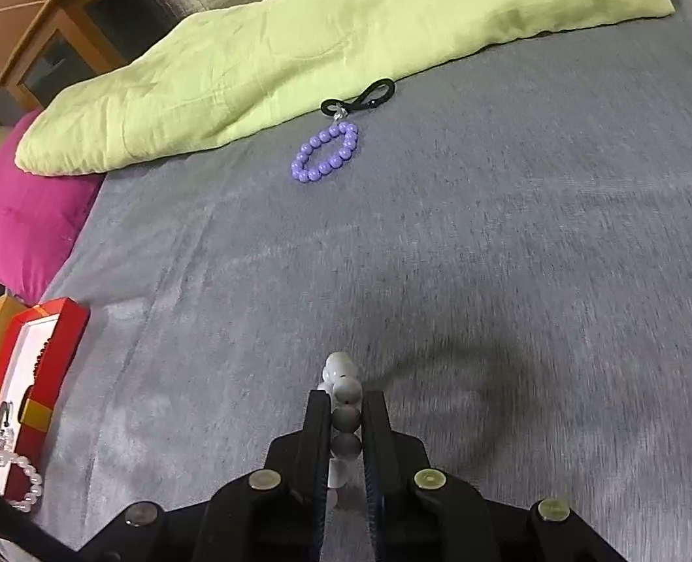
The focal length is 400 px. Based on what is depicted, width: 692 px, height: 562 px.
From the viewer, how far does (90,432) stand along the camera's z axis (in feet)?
0.83

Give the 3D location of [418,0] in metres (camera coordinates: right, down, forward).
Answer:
(0.070, -0.271, 0.314)

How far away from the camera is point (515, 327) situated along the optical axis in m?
0.16

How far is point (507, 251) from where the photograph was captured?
182 millimetres

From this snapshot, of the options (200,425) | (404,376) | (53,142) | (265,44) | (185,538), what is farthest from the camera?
(53,142)

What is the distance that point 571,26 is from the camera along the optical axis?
0.886 ft

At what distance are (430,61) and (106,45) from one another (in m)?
0.88

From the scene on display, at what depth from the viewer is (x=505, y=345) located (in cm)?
15.6

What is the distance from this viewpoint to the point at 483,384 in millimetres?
150

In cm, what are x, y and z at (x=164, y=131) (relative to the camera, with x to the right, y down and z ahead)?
(-21.4, -18.0, 41.9)

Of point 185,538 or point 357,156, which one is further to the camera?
point 357,156

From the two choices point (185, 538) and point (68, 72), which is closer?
point (185, 538)

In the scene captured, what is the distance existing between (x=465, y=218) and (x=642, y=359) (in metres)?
0.12

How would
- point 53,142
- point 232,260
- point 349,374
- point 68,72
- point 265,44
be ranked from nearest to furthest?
point 349,374 → point 232,260 → point 265,44 → point 53,142 → point 68,72

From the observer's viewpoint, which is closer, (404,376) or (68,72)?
(404,376)

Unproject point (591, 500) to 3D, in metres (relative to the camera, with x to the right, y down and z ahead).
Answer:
(0.085, 0.075, 0.104)

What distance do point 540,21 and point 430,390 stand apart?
328 millimetres

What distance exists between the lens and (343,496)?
14.8cm

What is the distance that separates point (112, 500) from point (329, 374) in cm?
20.2

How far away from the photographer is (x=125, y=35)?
2.554 ft

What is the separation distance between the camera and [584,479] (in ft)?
0.36

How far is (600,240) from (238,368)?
0.20 meters

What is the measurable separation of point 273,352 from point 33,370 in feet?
1.25
